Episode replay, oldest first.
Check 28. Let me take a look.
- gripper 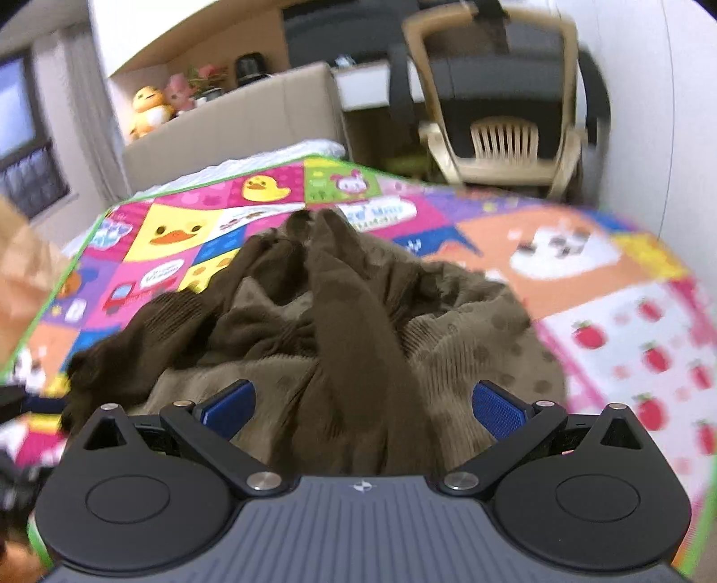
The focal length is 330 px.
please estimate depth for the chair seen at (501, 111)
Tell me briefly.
Roughly 713 millimeters from the viewpoint.

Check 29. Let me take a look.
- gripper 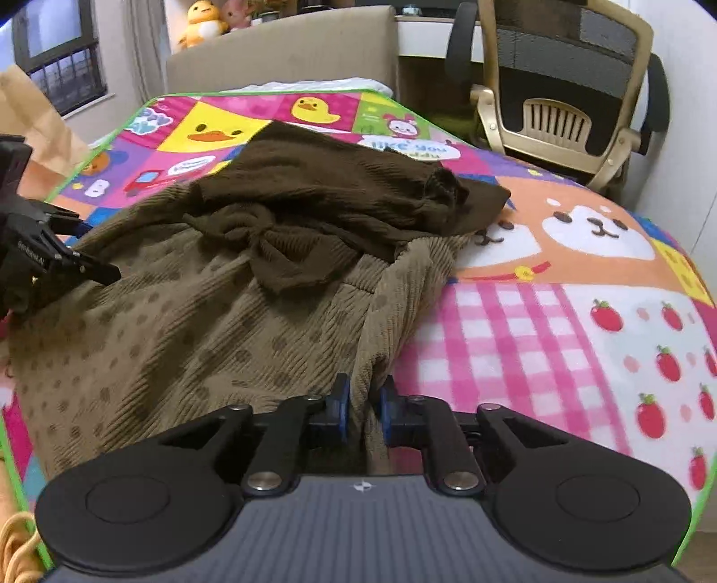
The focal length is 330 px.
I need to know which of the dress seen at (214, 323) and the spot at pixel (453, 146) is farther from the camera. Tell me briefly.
The spot at pixel (453, 146), I'd say.

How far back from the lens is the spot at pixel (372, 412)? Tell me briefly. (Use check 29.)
123 millimeters.

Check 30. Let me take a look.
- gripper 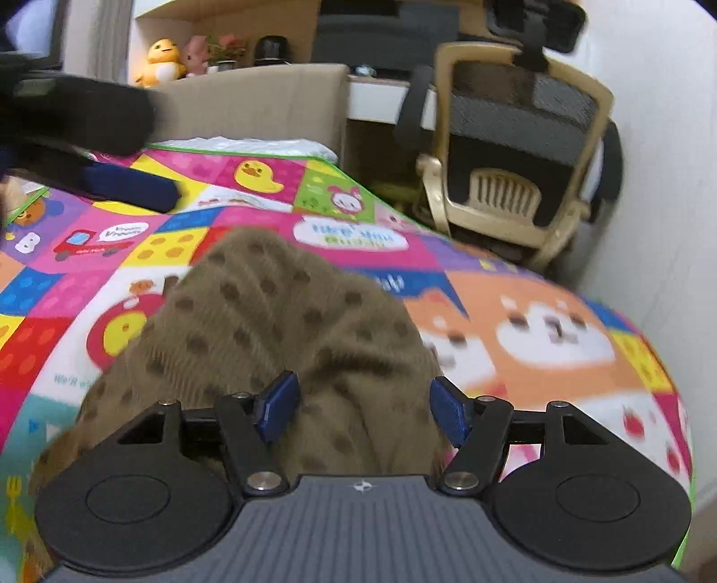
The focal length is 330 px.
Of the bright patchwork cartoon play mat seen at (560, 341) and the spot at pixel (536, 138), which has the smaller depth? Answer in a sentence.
The bright patchwork cartoon play mat seen at (560, 341) is closer.

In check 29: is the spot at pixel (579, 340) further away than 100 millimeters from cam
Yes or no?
Yes

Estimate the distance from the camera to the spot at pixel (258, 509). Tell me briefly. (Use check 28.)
Approximately 48 millimeters.

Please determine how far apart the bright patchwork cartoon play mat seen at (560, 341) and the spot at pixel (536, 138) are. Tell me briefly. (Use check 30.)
~673 millimeters

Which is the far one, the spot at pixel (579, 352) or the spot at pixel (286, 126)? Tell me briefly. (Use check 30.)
The spot at pixel (286, 126) is the more distant one.

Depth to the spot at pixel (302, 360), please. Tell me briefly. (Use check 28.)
About 211 millimeters from the camera.

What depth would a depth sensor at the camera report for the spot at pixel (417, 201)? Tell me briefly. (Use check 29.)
252 millimeters.

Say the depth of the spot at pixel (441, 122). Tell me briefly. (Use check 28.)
Estimated at 800 millimeters.

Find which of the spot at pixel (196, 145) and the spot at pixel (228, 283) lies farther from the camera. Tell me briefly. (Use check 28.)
The spot at pixel (196, 145) is the farther one.

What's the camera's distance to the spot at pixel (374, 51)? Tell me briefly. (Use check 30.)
1209 millimeters or so.

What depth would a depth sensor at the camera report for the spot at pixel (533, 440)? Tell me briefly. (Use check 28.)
67 millimeters or so.

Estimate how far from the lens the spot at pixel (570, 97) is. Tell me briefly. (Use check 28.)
That's 608 millimeters.

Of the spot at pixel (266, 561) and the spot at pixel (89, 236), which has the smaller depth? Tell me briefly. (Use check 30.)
The spot at pixel (266, 561) is closer.

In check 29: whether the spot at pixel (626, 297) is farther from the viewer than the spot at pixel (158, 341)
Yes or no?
Yes

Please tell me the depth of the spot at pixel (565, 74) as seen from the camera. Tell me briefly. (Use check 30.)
515 millimeters or so.

